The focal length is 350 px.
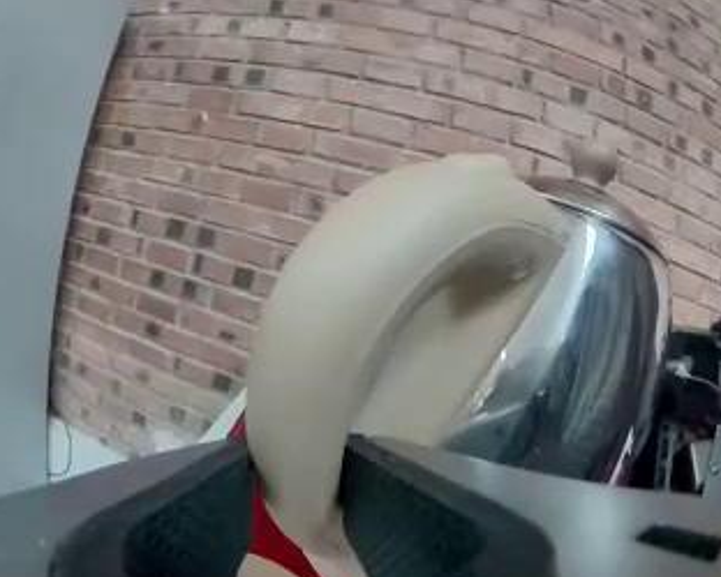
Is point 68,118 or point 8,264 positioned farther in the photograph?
point 68,118

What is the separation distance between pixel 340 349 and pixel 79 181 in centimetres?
89.8

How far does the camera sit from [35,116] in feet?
1.38

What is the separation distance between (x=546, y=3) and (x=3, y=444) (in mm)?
1546

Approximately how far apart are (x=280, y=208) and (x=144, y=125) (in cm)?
38.0

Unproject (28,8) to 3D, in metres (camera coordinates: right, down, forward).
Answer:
(-0.526, -0.477, 0.313)

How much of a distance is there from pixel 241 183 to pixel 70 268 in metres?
0.49

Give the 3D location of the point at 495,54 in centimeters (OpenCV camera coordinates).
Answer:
(28.3, -45.2, 60.6)

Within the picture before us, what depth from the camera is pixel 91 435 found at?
70.9 centimetres

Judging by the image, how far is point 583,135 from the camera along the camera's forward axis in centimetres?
61.9

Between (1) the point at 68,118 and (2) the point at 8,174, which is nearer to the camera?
(2) the point at 8,174

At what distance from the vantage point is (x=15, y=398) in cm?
53.0

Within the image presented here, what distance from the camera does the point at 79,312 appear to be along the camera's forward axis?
674 millimetres

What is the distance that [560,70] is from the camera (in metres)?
0.61

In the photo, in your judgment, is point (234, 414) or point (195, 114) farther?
point (195, 114)

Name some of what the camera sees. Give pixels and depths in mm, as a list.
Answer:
- cream handle (354,308): 93 mm

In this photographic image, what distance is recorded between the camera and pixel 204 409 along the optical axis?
69.1cm

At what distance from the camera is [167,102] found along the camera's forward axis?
2.042ft
